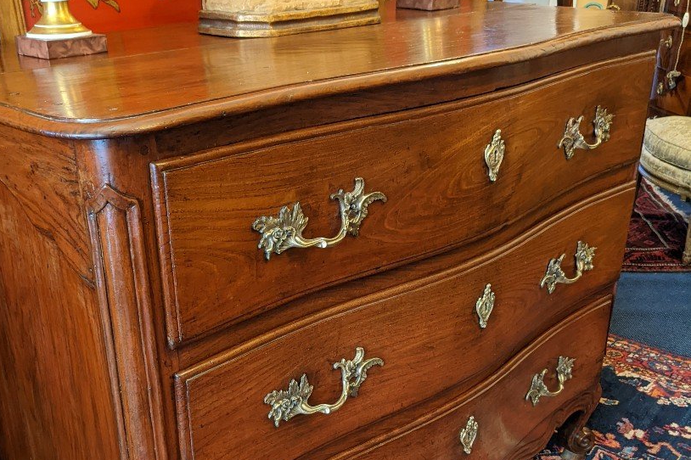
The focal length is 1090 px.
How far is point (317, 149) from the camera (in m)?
1.45
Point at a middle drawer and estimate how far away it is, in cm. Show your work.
Location: (390, 334)
Endpoints: (182, 457), (626, 224)
Span in the image = √((626 − 182)² + (457 − 224)²) = 501 px
True span ≈ 77.9 cm
Distance from the camera = focal length × true span / span in the image = 1090 × 77.9 / 501 = 169.5 cm
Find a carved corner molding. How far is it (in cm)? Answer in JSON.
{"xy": [136, 404], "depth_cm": 140.4}
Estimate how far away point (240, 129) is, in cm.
136.8
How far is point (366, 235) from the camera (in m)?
1.57
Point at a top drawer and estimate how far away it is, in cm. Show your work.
Location: (396, 166)
Endpoints: (163, 264), (644, 105)
Span in the image = √((644 − 163)² + (264 − 105)²) = 507 px
True span ≈ 72.9 cm
Distance from the camera = focal length × true span / span in the image = 1090 × 72.9 / 507 = 156.7 cm
